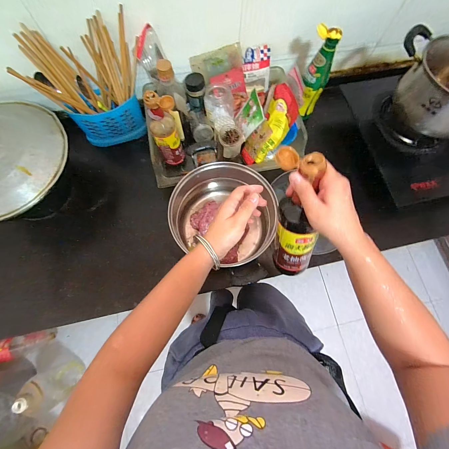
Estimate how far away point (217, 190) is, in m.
0.518
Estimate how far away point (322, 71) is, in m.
0.611
